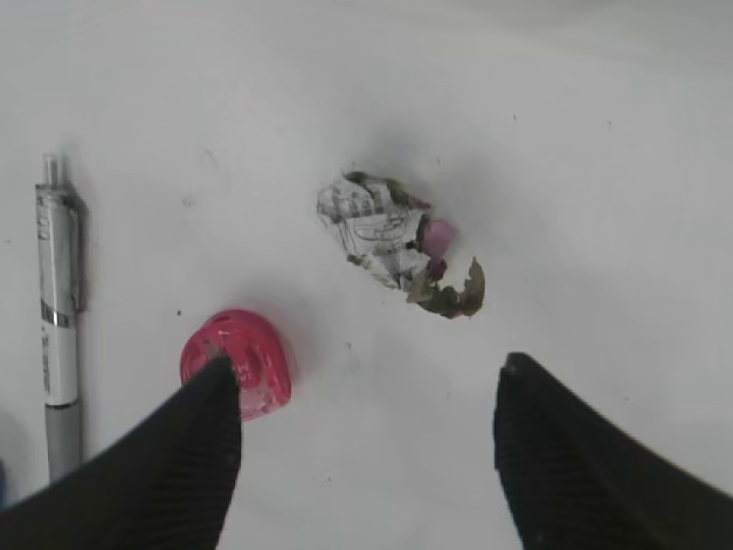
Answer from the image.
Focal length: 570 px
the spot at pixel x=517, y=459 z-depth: 10.7 cm
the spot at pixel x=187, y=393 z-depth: 10.0 cm
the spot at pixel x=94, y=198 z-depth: 21.9 cm
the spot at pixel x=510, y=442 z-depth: 11.1 cm
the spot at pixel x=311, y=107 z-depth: 20.9 cm
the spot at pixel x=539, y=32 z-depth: 20.0 cm
